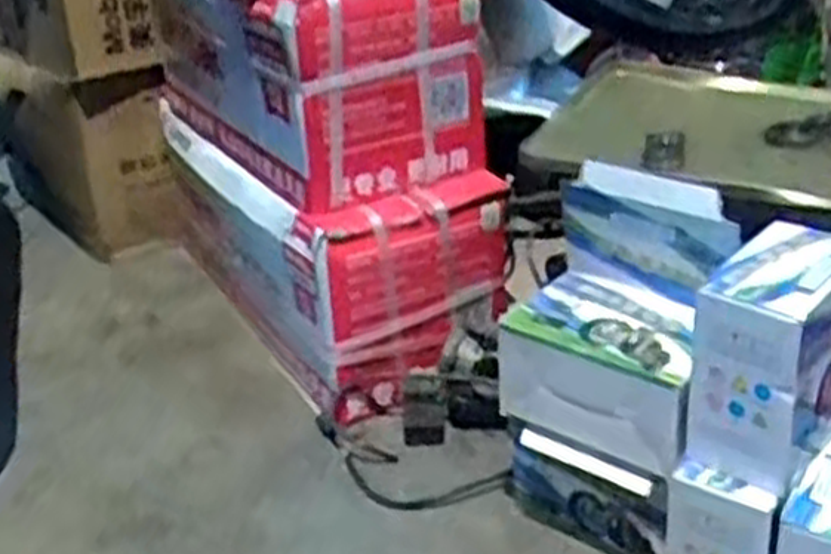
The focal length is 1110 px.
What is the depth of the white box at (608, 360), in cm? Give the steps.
Edges: (596, 274), (596, 452)
Physical span ≈ 13.9 cm
Span in the image = 452 - 274 = 178 px
Depth = focal length * physical span / span in the image = 1110 * 13.9 / 178 = 86.7 cm
